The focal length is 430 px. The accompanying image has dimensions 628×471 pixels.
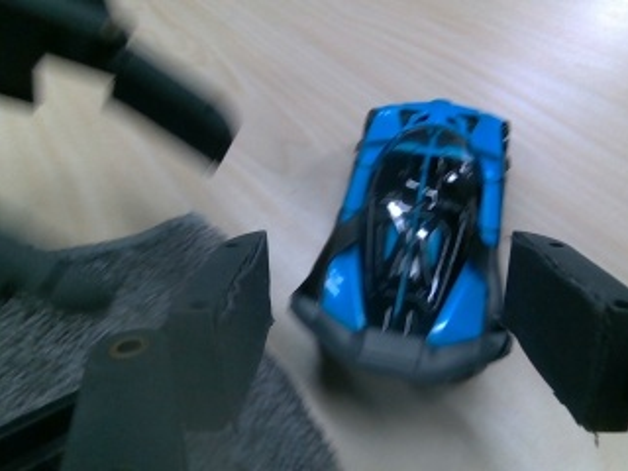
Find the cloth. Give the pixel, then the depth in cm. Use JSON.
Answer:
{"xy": [55, 334], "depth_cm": 17.2}

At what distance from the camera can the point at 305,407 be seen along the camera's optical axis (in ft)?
0.48

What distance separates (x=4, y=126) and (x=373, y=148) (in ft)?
0.81

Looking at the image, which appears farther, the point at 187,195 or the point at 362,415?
the point at 187,195

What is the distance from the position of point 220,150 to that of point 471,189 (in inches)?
3.69

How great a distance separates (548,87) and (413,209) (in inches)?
5.83

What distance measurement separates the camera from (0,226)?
0.10 meters

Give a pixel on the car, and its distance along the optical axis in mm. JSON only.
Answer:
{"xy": [420, 236], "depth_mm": 148}

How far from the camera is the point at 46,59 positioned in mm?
132

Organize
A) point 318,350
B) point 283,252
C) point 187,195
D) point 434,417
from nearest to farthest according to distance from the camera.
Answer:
point 434,417
point 318,350
point 283,252
point 187,195

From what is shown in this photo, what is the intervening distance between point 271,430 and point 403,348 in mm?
48

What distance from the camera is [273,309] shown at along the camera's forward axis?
6.88 inches

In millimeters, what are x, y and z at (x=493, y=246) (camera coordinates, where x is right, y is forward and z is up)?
(64, 147, -4)

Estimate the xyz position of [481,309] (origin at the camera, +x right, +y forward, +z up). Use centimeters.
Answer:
(5.2, 12.8, -2.3)

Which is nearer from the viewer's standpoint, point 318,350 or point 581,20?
point 318,350

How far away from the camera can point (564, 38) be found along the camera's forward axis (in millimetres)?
261

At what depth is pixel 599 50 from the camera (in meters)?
0.25

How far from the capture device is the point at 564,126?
0.21 metres

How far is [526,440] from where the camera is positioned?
0.427 ft
